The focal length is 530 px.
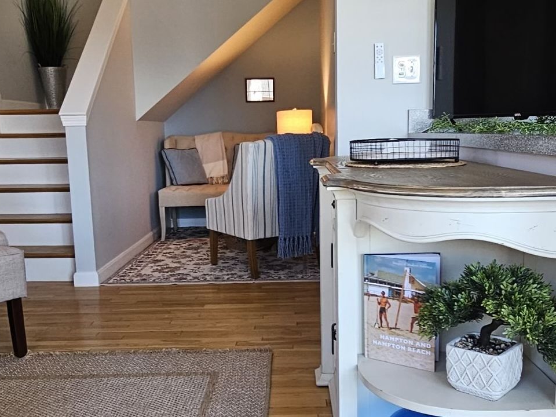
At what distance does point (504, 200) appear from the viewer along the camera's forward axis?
0.95 m

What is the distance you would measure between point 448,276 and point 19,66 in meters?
4.46

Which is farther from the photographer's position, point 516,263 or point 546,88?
point 516,263

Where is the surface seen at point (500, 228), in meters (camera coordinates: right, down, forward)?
(0.41, 0.04, 0.97)

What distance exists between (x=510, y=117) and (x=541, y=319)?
607mm

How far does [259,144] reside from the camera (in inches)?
130

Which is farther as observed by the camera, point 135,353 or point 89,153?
point 89,153

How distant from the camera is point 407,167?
1363mm

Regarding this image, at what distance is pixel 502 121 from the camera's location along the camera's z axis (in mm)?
1453

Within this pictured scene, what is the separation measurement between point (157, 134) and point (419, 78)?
3523 millimetres

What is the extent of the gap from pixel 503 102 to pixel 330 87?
2.53 metres

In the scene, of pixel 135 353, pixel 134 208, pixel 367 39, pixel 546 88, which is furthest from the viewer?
pixel 134 208

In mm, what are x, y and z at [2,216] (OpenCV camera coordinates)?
(-1920, 59, 3757)

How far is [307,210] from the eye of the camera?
3.47 metres

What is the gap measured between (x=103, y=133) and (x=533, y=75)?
2.99 meters

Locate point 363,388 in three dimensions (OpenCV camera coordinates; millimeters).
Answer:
(230, 483, 1415)

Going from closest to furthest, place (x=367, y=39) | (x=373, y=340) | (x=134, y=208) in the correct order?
(x=373, y=340)
(x=367, y=39)
(x=134, y=208)

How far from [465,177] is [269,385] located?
1.21 metres

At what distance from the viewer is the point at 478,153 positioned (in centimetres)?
157

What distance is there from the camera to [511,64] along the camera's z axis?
50.0 inches

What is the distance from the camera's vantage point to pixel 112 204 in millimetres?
3716

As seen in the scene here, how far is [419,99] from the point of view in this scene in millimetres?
1968

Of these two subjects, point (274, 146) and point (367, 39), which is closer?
point (367, 39)
